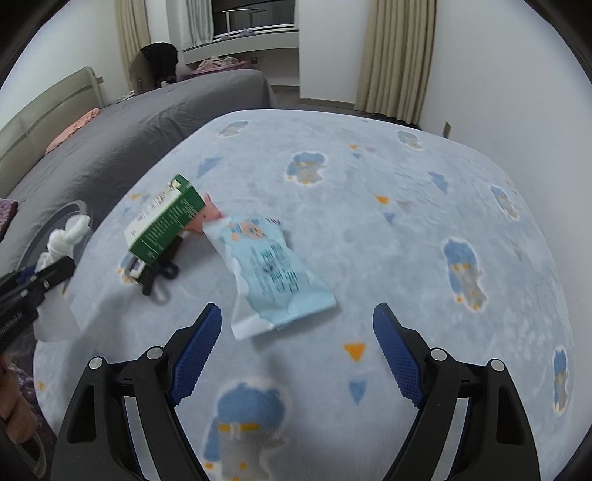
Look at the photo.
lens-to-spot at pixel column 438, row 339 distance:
148 millimetres
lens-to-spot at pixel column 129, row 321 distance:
158 millimetres
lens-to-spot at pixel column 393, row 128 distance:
391 millimetres
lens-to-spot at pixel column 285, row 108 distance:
1668 millimetres
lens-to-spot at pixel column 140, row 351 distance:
143 millimetres
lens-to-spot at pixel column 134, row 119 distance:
507 millimetres
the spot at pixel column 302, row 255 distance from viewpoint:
201 millimetres
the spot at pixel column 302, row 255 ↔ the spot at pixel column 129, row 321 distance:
173 millimetres
